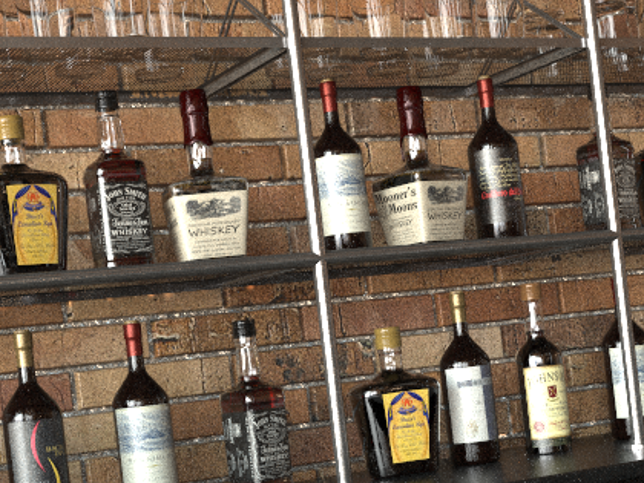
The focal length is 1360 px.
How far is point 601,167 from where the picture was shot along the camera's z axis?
2310mm

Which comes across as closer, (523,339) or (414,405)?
(414,405)

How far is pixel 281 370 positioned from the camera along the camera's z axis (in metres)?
2.38

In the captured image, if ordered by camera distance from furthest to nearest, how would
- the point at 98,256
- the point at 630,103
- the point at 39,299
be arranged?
the point at 630,103
the point at 39,299
the point at 98,256

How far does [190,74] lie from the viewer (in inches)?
87.8

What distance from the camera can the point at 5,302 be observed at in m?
2.15

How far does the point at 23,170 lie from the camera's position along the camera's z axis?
195cm

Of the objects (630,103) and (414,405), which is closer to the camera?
(414,405)

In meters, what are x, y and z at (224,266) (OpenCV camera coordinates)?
(-0.14, 0.04, 1.94)

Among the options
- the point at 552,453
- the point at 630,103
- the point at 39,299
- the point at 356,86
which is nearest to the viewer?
the point at 39,299

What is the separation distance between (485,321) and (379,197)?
0.43m

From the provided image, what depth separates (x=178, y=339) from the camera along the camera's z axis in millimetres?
2286

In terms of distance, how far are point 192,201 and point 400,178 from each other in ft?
1.25

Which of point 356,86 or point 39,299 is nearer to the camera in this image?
point 39,299

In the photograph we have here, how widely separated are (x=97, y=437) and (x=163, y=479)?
0.24m

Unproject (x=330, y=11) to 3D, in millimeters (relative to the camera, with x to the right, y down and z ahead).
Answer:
(12, -355, 2164)

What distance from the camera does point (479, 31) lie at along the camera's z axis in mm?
2349

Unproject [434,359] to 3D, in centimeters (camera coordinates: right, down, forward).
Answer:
(21, 22, 253)

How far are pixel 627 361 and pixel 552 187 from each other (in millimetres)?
531

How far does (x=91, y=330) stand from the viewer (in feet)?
7.27

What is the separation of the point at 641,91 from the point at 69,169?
124cm

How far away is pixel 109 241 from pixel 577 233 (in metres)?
0.77

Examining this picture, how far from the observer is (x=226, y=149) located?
2376 millimetres
